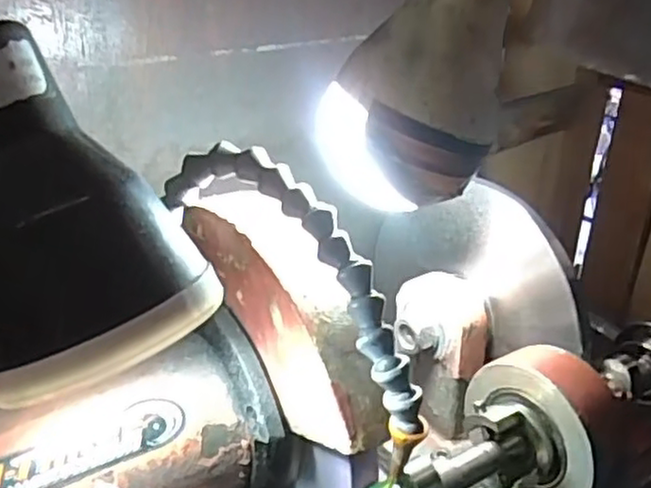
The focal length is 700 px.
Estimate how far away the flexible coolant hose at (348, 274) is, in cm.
29.1
